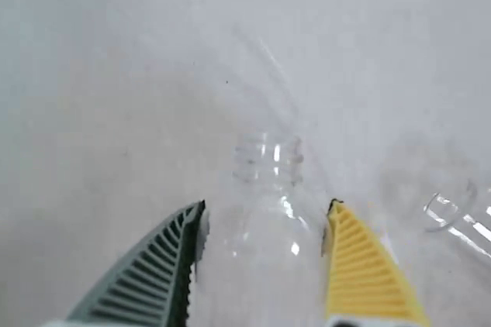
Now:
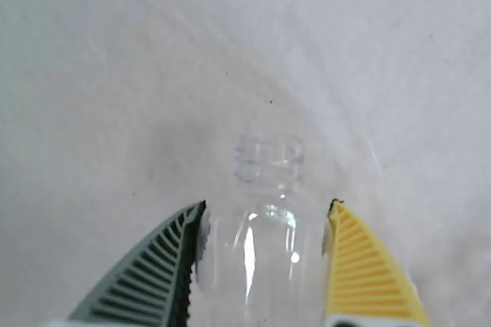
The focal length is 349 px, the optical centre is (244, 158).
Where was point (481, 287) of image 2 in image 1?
[405, 216]
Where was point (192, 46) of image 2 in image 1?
[161, 58]
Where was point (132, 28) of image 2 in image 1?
[119, 50]
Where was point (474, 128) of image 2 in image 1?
[368, 96]
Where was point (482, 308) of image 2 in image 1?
[411, 234]
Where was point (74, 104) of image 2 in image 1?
[77, 102]
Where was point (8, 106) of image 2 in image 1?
[28, 107]
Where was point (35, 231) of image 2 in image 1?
[42, 199]
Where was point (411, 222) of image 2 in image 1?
[336, 168]
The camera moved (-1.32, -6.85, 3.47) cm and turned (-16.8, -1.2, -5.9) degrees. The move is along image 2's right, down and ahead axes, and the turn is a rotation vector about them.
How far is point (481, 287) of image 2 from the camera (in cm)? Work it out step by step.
Same point in image 1: (405, 216)
Lens distortion: small
Corrected for the turn = (405, 216) rotated by (16.8, 1.2, 5.9) degrees = (410, 130)
Shift in y = 130 - 287 = -157 px
Pixels from centre = 130 - 158 = -28 px
Depth = (focal length · move down - pixels from centre · move ahead) / shift = (349 · (-6.85) - (-28) · 3.47) / (-157) = (-2390.65 - (-97.16)) / (-157) = -2293.49 / (-157) = 14.6 cm
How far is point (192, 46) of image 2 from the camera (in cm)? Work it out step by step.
Same point in image 1: (161, 58)
Lens distortion: small
Corrected for the turn = (161, 58) rotated by (16.8, 1.2, 5.9) degrees = (175, -75)
Shift in y = -75 - 46 = -121 px
Pixels from centre = -75 - 158 = -233 px
Depth = (focal length · move down - pixels from centre · move ahead) / shift = (349 · (-6.85) - (-233) · 3.47) / (-121) = (-2390.65 - (-808.51)) / (-121) = -1582.14 / (-121) = 13.1 cm
